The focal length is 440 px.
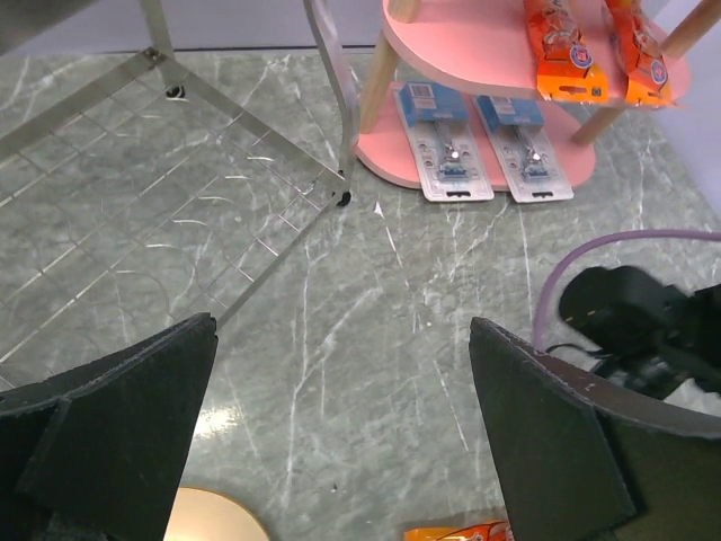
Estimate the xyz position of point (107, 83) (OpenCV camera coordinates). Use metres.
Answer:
(-0.285, -0.215, 0.494)

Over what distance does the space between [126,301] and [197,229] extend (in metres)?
0.109

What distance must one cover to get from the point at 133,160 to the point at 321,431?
0.379 metres

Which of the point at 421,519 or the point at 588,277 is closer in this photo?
the point at 588,277

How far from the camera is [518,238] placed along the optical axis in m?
0.612

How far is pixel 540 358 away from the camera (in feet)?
0.341

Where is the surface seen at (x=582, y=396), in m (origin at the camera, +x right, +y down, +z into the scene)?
(0.042, 0.023, 0.081)

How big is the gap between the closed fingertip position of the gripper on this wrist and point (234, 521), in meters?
0.316

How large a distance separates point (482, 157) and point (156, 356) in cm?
59.1

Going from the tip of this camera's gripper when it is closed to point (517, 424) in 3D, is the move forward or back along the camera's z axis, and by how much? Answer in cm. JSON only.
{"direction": "back", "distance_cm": 4.6}

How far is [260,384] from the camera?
44.7cm

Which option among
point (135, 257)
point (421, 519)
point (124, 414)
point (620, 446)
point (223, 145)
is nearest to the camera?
point (620, 446)

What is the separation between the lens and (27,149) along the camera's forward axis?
491mm

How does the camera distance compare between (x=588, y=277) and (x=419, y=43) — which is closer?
(x=588, y=277)

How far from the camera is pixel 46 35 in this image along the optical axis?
542 millimetres

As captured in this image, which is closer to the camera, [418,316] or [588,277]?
[588,277]

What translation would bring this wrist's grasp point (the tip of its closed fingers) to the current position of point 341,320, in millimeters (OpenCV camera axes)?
(-13, 36, 349)

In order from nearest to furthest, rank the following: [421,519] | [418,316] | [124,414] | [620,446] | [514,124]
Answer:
[620,446] < [124,414] < [421,519] < [418,316] < [514,124]

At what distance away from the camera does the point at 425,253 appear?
564mm

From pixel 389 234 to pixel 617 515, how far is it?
1.653ft

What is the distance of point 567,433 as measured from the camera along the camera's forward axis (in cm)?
7.9

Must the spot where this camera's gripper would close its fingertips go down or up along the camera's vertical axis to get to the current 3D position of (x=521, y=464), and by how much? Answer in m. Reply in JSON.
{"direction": "down", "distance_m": 0.027}

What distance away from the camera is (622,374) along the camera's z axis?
14.21 inches

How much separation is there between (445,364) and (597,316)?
0.204 m

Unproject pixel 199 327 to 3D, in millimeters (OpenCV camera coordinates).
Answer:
(-48, 16, 134)

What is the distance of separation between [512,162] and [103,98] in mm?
527

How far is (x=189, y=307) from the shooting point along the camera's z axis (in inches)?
18.25
